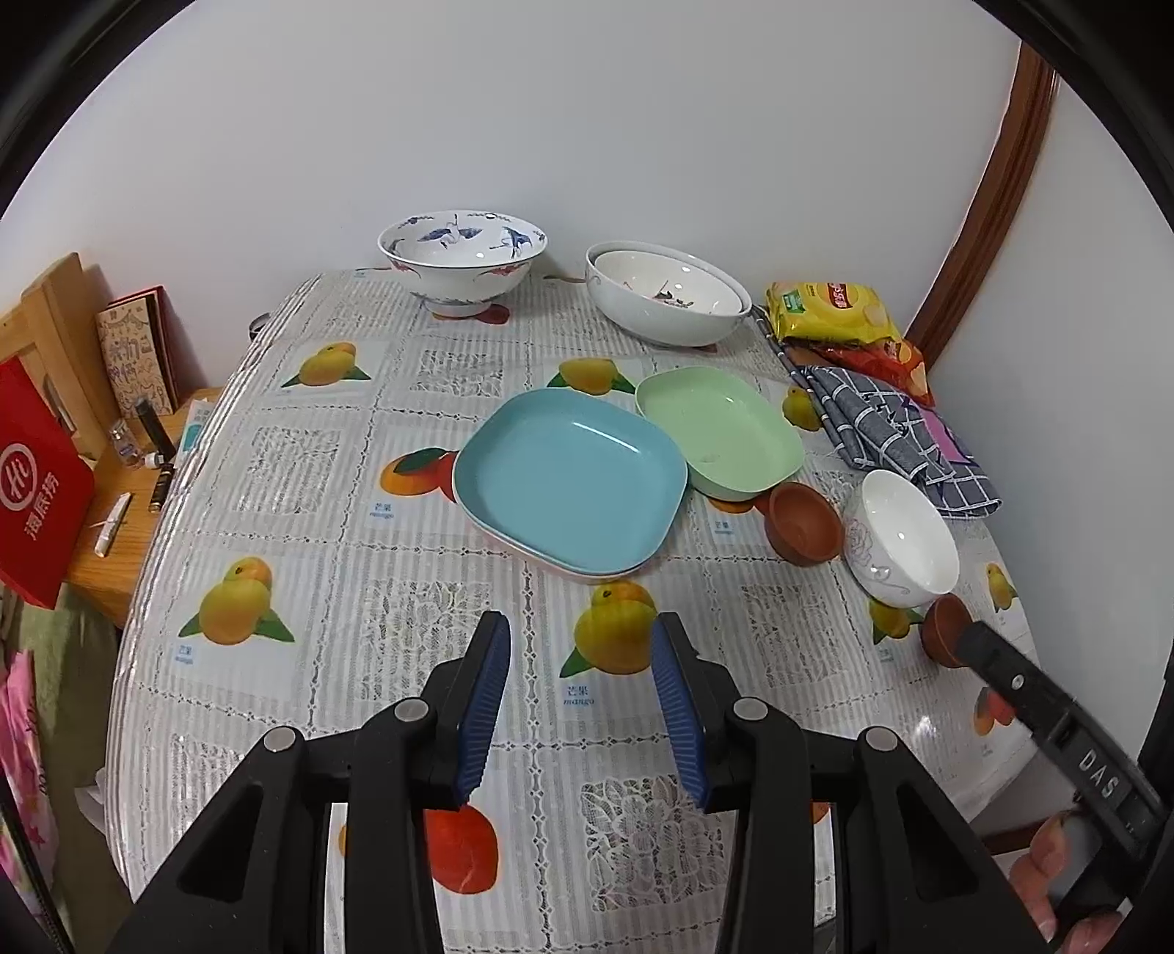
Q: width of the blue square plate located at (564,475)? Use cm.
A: 14.6
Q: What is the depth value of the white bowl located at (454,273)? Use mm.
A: 357
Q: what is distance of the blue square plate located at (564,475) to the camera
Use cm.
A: 31.9
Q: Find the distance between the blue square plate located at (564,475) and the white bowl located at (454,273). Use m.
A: 0.218
